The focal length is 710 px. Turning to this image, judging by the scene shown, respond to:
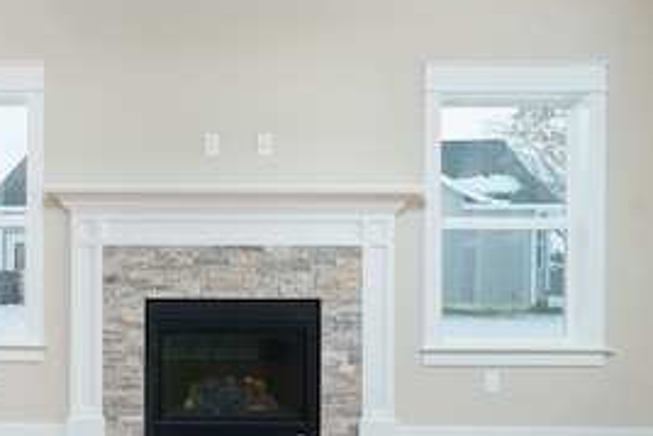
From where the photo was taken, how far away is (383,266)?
4.03 meters

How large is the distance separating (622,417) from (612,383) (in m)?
0.20

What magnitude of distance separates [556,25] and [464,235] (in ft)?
4.14

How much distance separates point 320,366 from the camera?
3963 millimetres

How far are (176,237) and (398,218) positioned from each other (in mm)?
1249

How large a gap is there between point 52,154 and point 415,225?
6.82ft

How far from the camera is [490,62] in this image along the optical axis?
4161 mm

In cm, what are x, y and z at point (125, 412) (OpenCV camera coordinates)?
(-113, 109, 379)

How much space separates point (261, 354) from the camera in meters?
4.06

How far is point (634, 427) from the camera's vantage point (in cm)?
414

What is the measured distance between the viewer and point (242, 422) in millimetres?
3878

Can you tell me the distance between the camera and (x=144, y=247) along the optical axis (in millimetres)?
3878

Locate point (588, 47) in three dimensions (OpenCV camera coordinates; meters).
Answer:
(1.42, -0.93, 4.24)

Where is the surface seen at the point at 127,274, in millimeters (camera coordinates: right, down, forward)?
(-1127, 318, 3860)

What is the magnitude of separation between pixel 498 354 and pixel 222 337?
155cm

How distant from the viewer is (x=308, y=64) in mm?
4050

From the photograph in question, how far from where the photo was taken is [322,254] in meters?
4.00

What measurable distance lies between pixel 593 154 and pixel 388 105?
1179mm
